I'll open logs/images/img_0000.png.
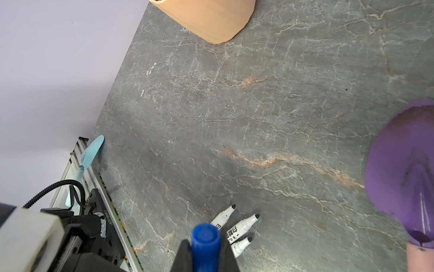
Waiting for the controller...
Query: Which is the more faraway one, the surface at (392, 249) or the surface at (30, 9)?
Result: surface at (30, 9)
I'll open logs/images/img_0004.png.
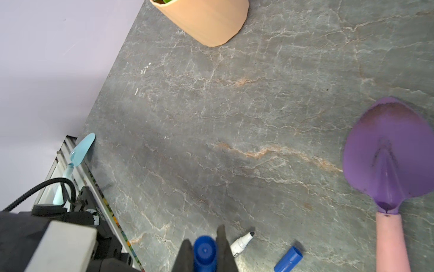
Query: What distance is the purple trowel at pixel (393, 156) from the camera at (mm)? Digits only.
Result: 194
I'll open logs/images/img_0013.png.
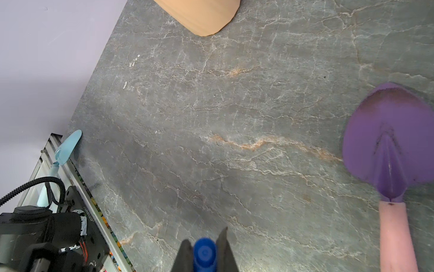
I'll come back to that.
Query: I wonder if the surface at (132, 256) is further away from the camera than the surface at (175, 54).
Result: No
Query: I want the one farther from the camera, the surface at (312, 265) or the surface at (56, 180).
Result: surface at (56, 180)
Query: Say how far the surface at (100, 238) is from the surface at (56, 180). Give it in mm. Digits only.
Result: 156
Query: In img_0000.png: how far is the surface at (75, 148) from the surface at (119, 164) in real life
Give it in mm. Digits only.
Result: 274
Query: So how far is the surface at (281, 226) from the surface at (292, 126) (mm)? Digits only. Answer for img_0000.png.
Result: 107
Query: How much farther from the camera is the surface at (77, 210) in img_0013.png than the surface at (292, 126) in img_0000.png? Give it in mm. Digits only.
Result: 153
